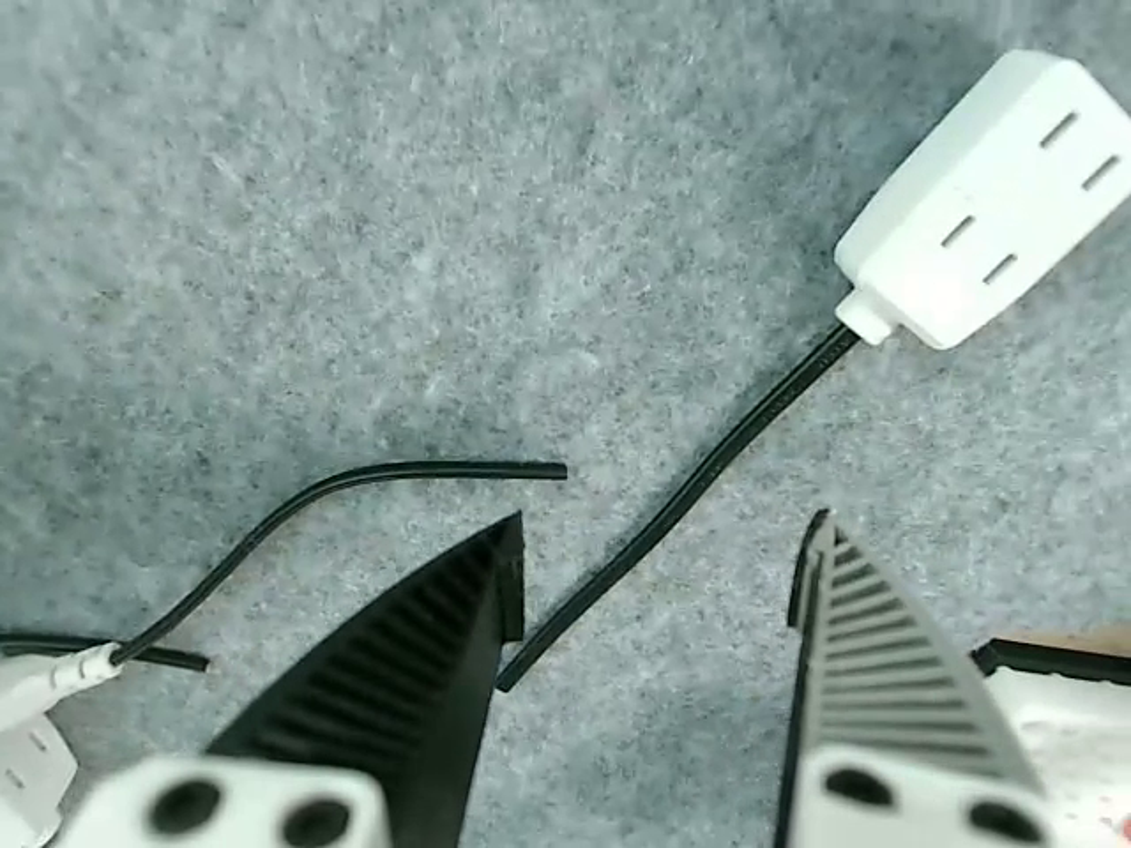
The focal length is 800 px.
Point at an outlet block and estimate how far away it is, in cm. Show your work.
Location: (981, 198)
Edges: (916, 149), (1043, 275)
Size in pixels = sqrt((1043 - 916)**2 + (275 - 149)**2) = 179 px
True size ~ 3.3 cm
Distance = focal length * true size / size in pixels = 800 * 3.3 / 179 = 14.7 cm
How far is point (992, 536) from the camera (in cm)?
19.8
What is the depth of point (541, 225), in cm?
15.9
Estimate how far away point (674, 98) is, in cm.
14.9
